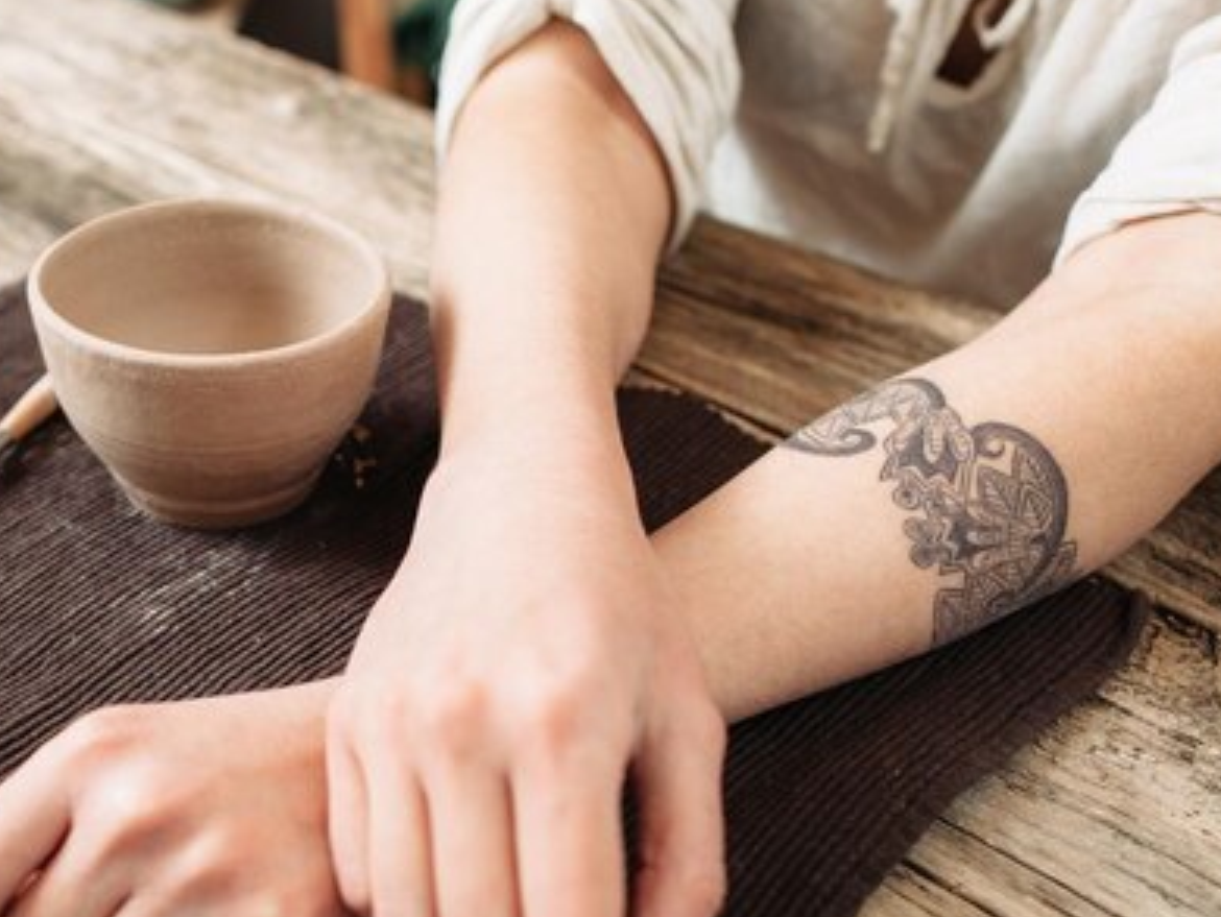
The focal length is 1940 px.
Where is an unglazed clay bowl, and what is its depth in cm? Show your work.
Position in the image: (211, 352)
Edges: (32, 320), (374, 377)
Span in pixels = sqrt((374 - 32)**2 + (377 - 320)**2) = 347 px
Actual span ~ 10.5 cm
Distance = focal length * actual span / span in pixels = 1940 * 10.5 / 347 = 58.7 cm
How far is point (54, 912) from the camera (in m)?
0.470
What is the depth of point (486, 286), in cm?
62.9
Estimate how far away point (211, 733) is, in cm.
49.4
